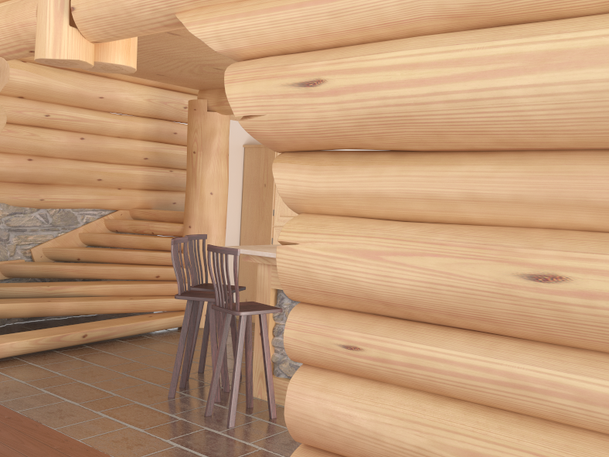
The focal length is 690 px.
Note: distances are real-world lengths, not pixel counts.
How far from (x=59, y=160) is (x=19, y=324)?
2080mm

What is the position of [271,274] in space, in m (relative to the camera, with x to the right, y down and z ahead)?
(-0.28, 0.39, 5.74)

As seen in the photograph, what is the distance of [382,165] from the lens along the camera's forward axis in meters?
3.22

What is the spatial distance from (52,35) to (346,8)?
2.46m

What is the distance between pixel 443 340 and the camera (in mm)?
2930

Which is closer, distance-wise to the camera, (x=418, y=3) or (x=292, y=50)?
(x=418, y=3)

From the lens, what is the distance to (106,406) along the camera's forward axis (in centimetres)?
540

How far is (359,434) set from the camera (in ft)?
10.2

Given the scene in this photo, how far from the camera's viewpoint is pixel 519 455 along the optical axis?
2661 millimetres

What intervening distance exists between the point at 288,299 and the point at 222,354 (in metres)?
0.76

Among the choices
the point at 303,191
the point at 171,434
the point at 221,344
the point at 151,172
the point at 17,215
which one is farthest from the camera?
the point at 151,172

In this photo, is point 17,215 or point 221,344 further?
point 17,215

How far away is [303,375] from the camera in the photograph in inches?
135

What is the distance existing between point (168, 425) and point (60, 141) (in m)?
4.79

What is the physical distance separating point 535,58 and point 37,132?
7105mm

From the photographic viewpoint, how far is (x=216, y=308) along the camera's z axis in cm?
521

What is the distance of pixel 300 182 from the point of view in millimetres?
3478

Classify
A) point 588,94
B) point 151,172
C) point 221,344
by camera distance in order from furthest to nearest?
1. point 151,172
2. point 221,344
3. point 588,94

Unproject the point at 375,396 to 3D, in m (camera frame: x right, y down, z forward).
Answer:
(0.32, 0.76, 3.14)

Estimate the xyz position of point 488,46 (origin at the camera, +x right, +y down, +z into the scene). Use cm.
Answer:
(74, -73, 275)

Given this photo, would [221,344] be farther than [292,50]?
Yes

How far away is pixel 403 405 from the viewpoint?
3.03m

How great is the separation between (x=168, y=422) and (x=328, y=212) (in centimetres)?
251
